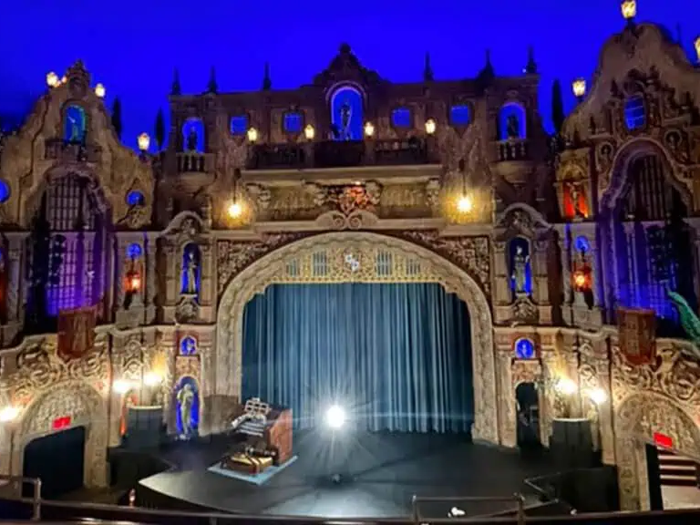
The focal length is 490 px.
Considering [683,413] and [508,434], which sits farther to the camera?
[508,434]

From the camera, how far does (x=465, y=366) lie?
17836 millimetres

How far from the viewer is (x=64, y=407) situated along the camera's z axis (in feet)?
50.0

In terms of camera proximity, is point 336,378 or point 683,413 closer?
point 683,413

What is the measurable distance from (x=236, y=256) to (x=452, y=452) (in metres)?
9.83

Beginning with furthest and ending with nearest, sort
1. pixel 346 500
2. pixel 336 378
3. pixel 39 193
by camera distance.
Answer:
1. pixel 336 378
2. pixel 39 193
3. pixel 346 500

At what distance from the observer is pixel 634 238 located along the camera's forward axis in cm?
1412

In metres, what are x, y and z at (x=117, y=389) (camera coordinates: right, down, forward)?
(-7.62, 4.16, 16.16)

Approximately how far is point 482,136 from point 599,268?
18.9 feet

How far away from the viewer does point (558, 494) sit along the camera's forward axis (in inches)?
527

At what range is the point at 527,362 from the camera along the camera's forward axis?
53.1 ft

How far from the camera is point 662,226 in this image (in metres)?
13.6

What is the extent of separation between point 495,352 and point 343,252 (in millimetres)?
6193

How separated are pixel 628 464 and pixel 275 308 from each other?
1265 centimetres

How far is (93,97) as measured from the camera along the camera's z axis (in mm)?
15766

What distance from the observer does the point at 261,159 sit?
57.3 ft

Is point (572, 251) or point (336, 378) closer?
point (572, 251)

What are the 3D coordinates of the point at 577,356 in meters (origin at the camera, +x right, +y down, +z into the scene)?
(7.07, 2.93, 15.31)

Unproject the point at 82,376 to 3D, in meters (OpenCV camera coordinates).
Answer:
(-8.37, 3.58, 15.44)

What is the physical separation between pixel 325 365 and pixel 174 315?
5.85m

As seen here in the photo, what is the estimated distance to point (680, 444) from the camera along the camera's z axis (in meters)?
12.9

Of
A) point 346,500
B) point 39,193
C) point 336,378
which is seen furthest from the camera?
point 336,378

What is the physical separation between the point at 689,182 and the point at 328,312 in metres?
12.2
